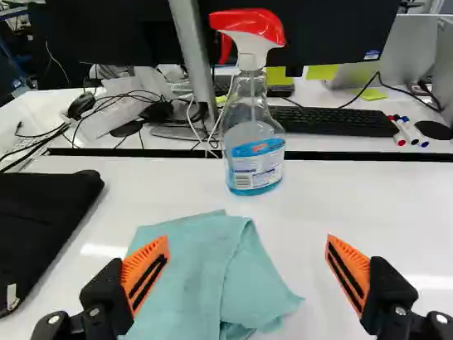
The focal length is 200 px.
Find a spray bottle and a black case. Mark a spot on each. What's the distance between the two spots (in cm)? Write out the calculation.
Spray bottle: at (252, 135), depth ≈ 29.9 cm
Black case: at (26, 214), depth ≈ 31.7 cm
Difference in the image plane ≈ 39.1 cm
Depth difference = 31.7 - 29.9 = 1.8 cm
Total distance = sqrt(difference in the image plane^2 + depth difference^2) = sqrt(39.1^2 + 1.8^2) = 39.1 cm
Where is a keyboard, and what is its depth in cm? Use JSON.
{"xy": [302, 120], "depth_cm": 50.2}
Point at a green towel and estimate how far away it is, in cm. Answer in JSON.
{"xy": [219, 290], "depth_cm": 24.6}
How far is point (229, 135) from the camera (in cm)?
30.7
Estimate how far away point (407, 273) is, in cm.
27.8
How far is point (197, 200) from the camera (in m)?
0.388
